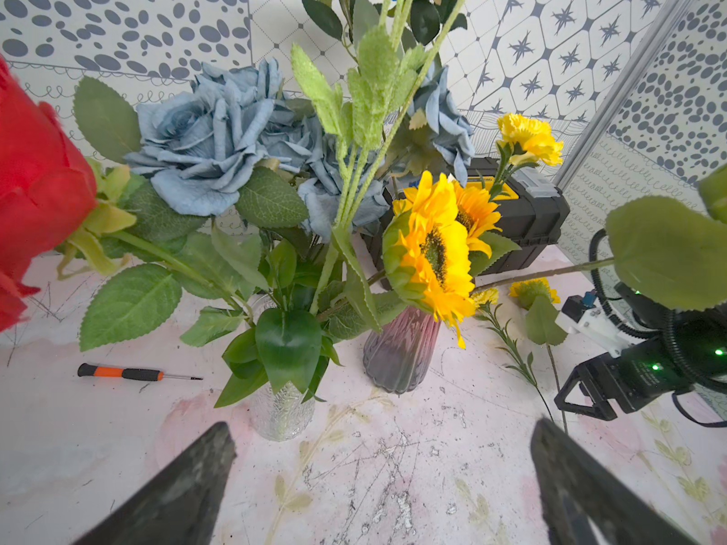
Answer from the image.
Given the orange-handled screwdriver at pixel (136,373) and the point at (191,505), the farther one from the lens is the orange-handled screwdriver at pixel (136,373).
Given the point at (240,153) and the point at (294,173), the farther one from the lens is the point at (294,173).
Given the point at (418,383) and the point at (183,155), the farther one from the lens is the point at (418,383).
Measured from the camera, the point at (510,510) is 15.5 inches away.
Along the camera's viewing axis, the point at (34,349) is 17.1 inches out.
